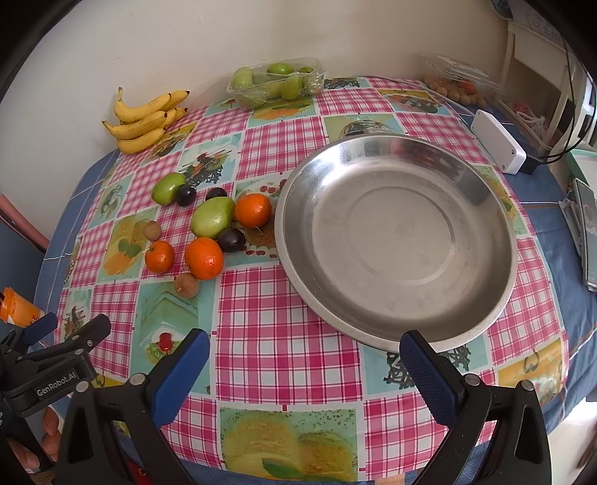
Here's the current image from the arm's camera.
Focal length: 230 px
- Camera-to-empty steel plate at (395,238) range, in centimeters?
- around 20.7 centimetres
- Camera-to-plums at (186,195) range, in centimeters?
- around 25.8 centimetres
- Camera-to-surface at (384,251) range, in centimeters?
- around 20.3 centimetres
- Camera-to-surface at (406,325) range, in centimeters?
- around 16.9 centimetres
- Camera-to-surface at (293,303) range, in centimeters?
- around 19.6 centimetres
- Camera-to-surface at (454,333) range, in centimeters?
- around 13.7 centimetres
